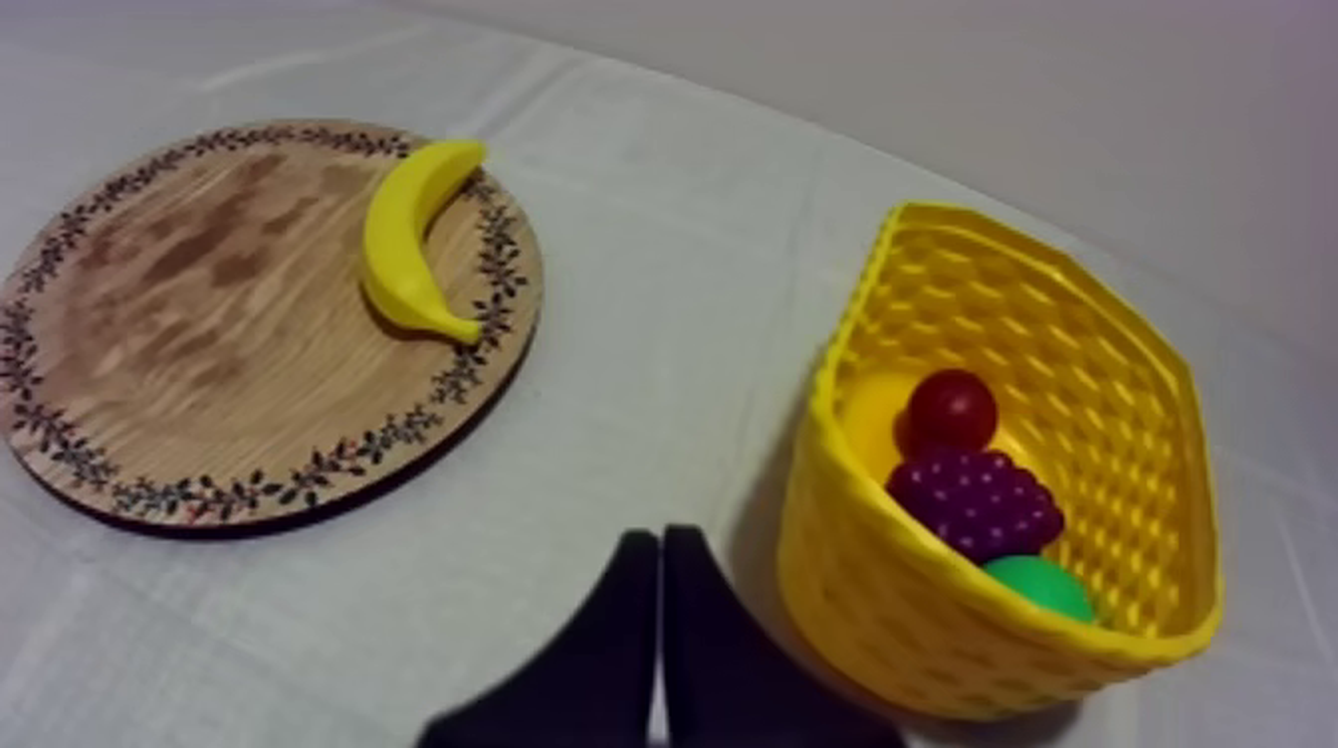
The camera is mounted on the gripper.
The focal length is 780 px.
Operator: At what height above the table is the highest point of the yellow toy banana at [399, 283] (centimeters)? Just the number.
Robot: 3.8
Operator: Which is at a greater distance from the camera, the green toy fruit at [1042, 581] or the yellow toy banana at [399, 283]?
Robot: yellow toy banana
